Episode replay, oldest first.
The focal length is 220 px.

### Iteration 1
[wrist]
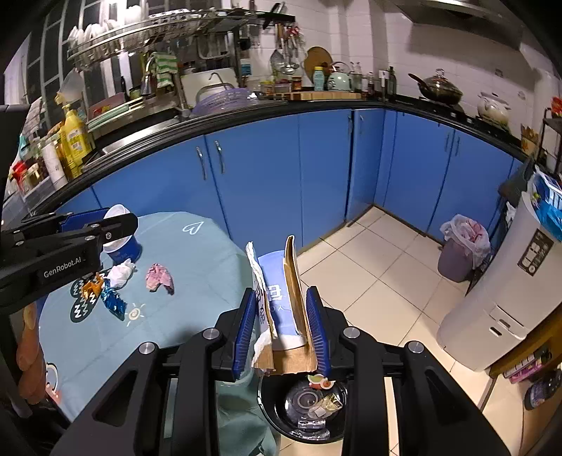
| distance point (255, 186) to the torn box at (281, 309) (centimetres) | 70.9 |
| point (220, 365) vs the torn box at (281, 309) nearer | point (220, 365) |

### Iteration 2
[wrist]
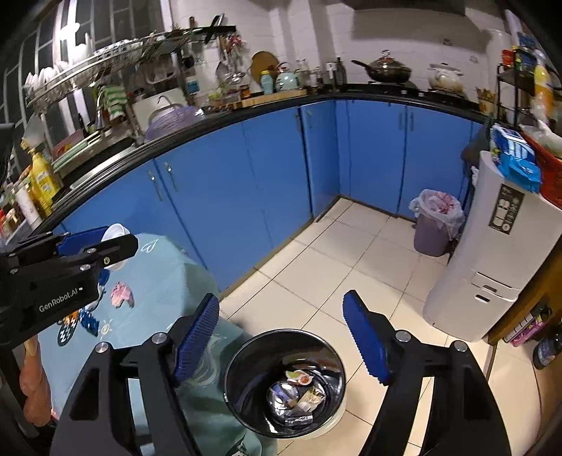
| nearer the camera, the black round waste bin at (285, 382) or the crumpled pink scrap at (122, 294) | crumpled pink scrap |
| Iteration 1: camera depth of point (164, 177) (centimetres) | 55.1 |
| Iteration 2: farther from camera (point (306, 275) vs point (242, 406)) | point (306, 275) |
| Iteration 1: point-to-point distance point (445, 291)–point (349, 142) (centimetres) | 94.9 |
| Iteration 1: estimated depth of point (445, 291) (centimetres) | 88.9 |
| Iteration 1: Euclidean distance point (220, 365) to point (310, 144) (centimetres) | 90.5 |
